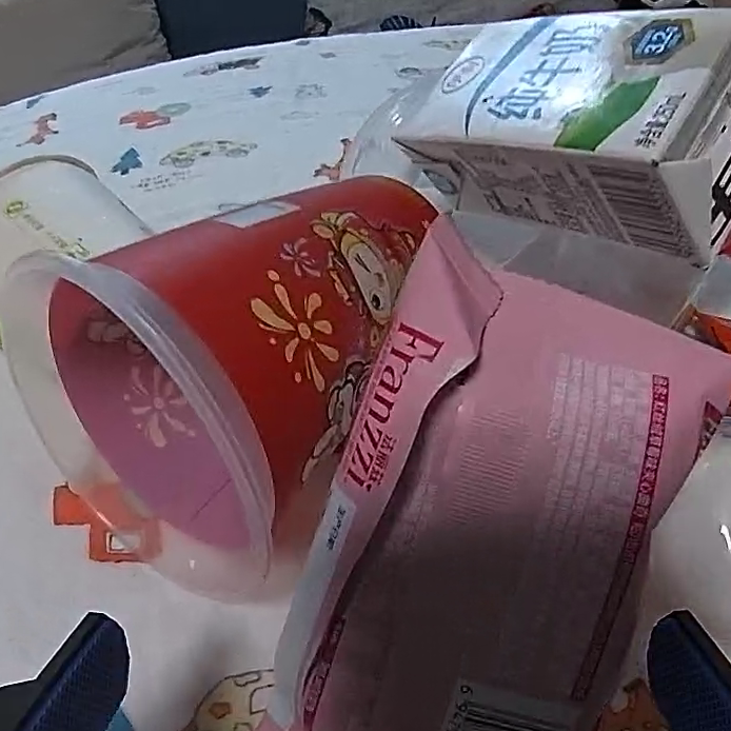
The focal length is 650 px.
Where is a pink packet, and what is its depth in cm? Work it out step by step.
Position in the image: (456, 639)
Opposite edges: (326, 507), (634, 614)
Span in the image = √((634 - 326)² + (614 - 507)²) = 326 px
Actual span ≈ 5.6 cm
Depth = focal length · actual span / span in the image = 650 · 5.6 / 326 = 11.2 cm
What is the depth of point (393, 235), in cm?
16.6
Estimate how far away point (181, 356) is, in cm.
11.1
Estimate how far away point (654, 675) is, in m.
0.11
